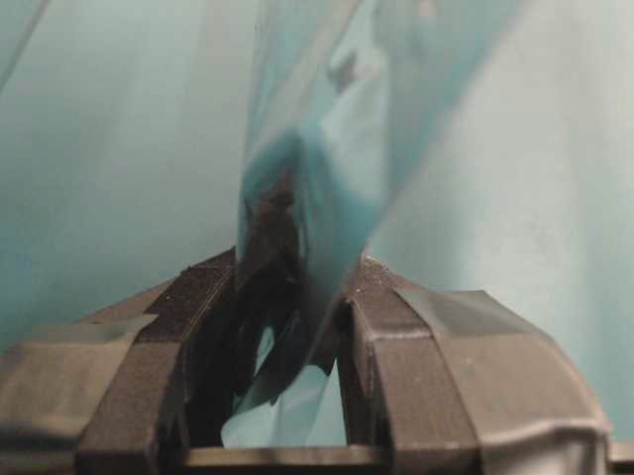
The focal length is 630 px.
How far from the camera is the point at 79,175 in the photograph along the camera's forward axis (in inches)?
8.25

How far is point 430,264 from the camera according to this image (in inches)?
8.10

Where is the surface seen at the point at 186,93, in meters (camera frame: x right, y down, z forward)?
(-0.044, -0.052, 0.234)

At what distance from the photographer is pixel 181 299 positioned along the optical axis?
0.350 feet

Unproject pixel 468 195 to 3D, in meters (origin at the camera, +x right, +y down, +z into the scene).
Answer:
(0.057, -0.014, 0.223)

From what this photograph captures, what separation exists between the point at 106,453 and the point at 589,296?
7.05 inches

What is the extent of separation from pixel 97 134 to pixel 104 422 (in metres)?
0.166

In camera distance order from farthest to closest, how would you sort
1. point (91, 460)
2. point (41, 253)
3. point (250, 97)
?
1. point (250, 97)
2. point (41, 253)
3. point (91, 460)

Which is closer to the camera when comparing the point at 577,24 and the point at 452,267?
the point at 452,267

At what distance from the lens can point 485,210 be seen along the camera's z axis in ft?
0.721

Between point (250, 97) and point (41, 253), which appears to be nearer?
point (41, 253)

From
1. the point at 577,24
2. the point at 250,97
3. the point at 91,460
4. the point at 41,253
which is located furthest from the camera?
the point at 577,24

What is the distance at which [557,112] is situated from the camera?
0.819ft

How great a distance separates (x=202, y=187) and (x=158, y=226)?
2.1cm

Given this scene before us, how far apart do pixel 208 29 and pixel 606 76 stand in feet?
0.548

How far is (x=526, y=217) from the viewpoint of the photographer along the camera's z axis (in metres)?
0.220

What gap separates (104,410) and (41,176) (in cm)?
15.4

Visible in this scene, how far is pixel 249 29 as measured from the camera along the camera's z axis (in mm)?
256

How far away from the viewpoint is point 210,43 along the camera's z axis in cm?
25.0

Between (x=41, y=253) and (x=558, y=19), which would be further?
(x=558, y=19)

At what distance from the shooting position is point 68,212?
0.201m

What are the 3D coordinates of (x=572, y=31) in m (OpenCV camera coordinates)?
(0.118, -0.090, 0.278)

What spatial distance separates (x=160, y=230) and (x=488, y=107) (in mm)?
136
